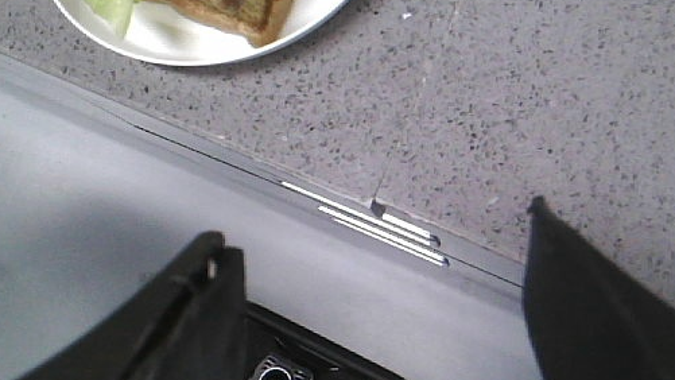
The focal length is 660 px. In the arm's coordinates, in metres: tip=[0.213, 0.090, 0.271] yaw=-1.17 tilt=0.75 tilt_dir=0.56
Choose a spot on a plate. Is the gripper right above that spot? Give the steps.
Plate: at (161, 35)
Going straight down, the gripper lands at: (478, 351)
Error right in the picture ≈ -0.127 m
Error up in the picture ≈ 0.132 m
Picture right, in the arm's axes = (cos(yaw), sin(yaw)) = (cos(-1.17), sin(-1.17)) = (0.390, -0.921)
Picture up, in the arm's axes = (-sin(yaw), cos(yaw)) = (0.921, 0.390)
Move = error right × picture right + error up × picture up = -0.127 × (0.390, -0.921) + 0.132 × (0.921, 0.390) = (0.072, 0.168) m
Goal = tip + move = (0.213, 0.090) + (0.072, 0.168) = (0.285, 0.258) m
Length of the move = √(0.072² + 0.168²) = 0.183 m
Lined up (within 0.02 m)? 0.183 ≥ 0.02, so no
